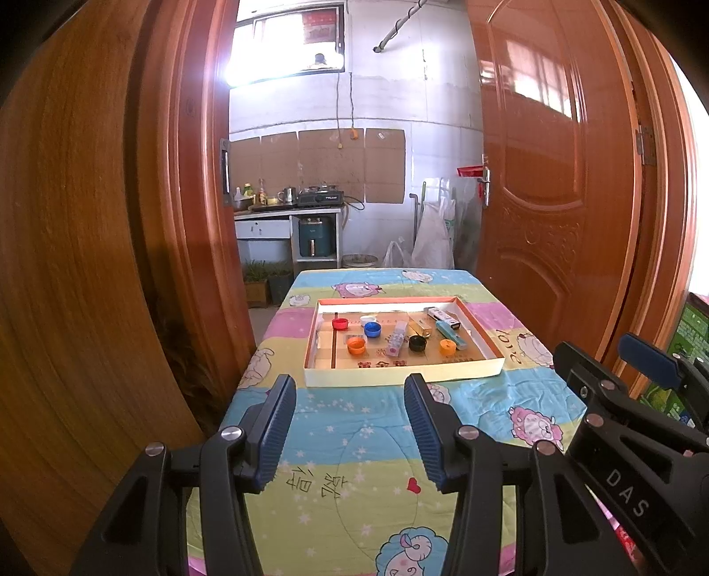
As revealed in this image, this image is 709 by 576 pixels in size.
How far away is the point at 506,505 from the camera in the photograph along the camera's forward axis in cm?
18.6

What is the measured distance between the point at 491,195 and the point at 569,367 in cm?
117.5

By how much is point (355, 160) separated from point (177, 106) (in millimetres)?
2078

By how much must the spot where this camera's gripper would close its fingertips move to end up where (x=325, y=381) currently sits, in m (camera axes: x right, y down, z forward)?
(-0.036, 0.064, 0.232)

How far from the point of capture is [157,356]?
219 mm

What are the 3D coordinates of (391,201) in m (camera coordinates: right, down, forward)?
(0.327, -0.903, 2.140)

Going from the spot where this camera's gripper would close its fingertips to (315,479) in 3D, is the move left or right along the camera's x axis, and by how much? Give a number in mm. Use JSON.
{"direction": "left", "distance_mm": 37}

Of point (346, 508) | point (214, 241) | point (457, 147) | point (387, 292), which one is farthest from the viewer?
point (457, 147)

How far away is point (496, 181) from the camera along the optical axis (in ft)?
3.10

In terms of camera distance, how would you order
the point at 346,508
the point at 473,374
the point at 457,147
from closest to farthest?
the point at 346,508 < the point at 473,374 < the point at 457,147

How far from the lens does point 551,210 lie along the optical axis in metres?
0.63

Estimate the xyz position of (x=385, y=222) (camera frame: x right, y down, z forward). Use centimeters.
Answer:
(28.2, -73.0, 218.2)

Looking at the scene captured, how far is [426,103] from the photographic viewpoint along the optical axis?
1755 millimetres

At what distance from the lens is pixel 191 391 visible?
10.81 inches

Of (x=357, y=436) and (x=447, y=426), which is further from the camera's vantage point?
(x=357, y=436)

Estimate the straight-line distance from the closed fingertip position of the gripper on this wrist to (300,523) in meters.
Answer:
0.18

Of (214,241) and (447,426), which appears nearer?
(447,426)

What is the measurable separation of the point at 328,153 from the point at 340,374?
2.14 m

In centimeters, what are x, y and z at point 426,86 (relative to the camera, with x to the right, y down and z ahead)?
(63.4, -191.4, 167.8)

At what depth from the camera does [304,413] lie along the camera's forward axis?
1.054 feet

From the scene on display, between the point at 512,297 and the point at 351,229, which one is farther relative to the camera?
the point at 351,229

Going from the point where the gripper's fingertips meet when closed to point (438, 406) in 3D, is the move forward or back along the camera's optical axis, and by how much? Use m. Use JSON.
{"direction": "back", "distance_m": 0.039}

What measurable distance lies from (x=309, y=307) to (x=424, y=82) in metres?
2.33

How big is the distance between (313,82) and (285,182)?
96.7cm

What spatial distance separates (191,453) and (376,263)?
202.9 centimetres

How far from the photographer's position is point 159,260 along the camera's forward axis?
0.25 meters

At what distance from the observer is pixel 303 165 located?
202.4 cm
